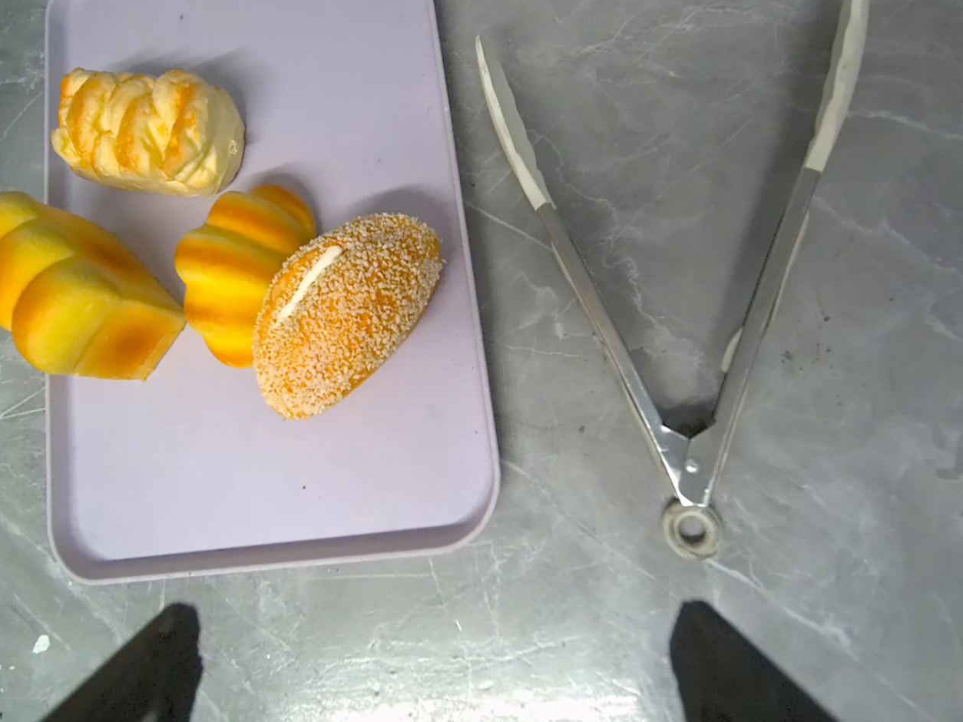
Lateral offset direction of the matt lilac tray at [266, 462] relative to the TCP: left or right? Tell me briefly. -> Left, judging by the image.
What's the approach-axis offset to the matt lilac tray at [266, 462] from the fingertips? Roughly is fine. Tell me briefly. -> 0.16 m along the approach axis.
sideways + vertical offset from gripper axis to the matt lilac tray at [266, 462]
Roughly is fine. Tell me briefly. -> It's 0.09 m to the left and 0.10 m down.
